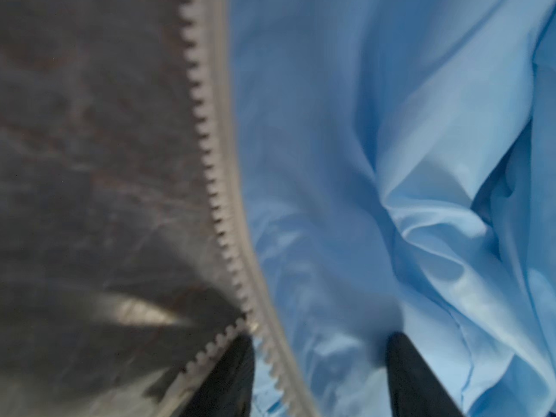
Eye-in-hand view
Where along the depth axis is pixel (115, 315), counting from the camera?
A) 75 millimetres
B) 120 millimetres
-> A) 75 millimetres
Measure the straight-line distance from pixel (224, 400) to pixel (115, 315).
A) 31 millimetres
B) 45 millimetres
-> A) 31 millimetres
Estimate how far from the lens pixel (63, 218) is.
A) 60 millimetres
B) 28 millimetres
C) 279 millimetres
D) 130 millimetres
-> A) 60 millimetres
